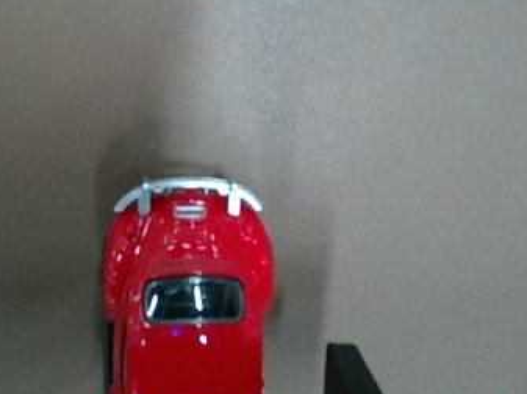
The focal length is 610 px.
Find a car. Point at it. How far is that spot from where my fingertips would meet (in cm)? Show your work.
Where the fingertips would meet: pixel (153, 358), depth ≈ 16.4 cm
Car: pixel (186, 268), depth ≈ 14.6 cm
Ahead = object depth − fingertip depth = 14.6 − 16.4 = -1.8 cm
Right of the fingertips ≈ 0.9 cm
Down from the fingertips ≈ -2.8 cm
Total distance = √(ahead² + right² + down²) = √((-1.8)² + 0.9² + (-2.8)²) = 3.4 cm
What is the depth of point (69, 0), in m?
0.160
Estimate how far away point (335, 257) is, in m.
0.181
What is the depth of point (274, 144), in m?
0.172
